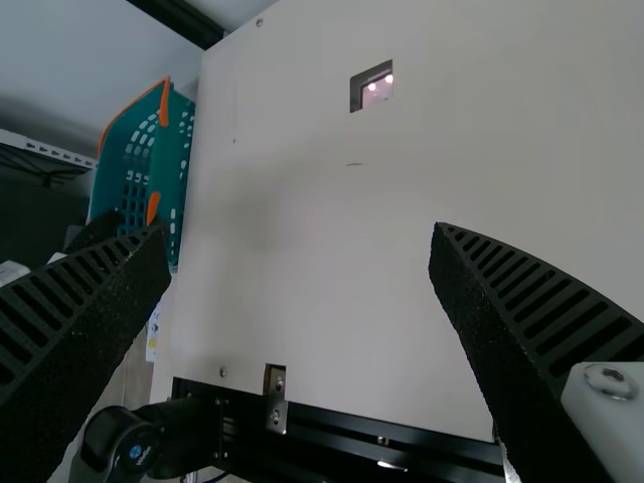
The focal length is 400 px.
- Guess how far the small blue badge at pixel 135,451 is from the lens. Answer in cm. Round it.
- 45 cm
- For the spot at 605,172 and the spot at 464,53, which is farther from the camera?
- The spot at 464,53
- Out of the spot at 389,443 and the spot at 176,82, which is closer in?
- The spot at 389,443
- Judging by depth only, is the spot at 122,342 nearer to the viewer than the spot at 347,78?
- Yes
- Compute the depth of the spot at 462,460 in camera coordinates. Answer in cm. Round it.
- 35 cm
- What is the true 3D distance from the spot at 464,53 to the small blue badge at pixel 135,451 (cm)? Round it.
- 57 cm
